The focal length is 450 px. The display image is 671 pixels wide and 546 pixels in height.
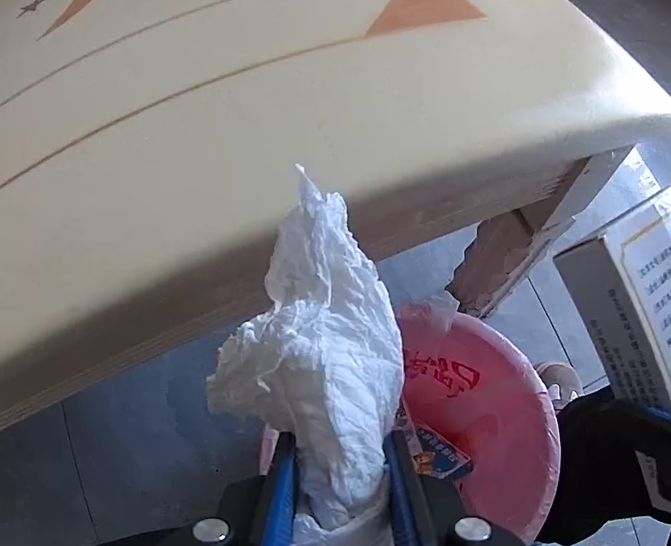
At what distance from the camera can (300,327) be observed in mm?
115

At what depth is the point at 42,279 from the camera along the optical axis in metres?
0.196

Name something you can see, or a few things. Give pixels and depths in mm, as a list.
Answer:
- crumpled white tissue [321,349]: 111 mm
- cream table [196,109]: 240 mm
- small printed packet [442,455]: 487 mm
- pink bin [489,408]: 440 mm

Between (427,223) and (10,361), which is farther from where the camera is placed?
(427,223)

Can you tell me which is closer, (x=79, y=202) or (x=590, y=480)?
(x=79, y=202)

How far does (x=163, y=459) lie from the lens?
0.590 m

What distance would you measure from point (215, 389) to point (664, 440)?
120 millimetres

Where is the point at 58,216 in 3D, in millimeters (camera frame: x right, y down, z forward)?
(-151, -36, 212)

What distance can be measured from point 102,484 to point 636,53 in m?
1.707

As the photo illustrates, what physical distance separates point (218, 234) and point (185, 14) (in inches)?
8.39

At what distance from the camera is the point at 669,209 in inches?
3.74

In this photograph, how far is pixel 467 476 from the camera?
47.3 centimetres

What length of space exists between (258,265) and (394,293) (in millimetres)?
498

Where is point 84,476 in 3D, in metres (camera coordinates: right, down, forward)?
(-0.402, 0.306, 0.575)

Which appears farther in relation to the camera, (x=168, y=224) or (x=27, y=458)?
(x=27, y=458)

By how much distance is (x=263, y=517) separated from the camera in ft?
0.254

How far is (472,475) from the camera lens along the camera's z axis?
467 mm

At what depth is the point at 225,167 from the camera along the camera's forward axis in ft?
0.724
